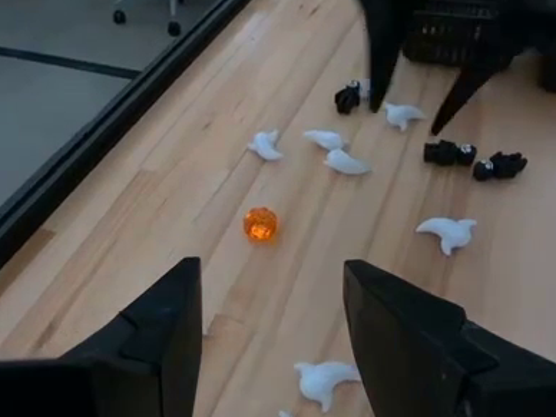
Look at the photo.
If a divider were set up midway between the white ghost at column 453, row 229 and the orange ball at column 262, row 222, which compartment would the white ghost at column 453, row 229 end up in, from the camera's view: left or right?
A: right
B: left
A
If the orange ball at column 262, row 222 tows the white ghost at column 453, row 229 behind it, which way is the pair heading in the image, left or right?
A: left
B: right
A
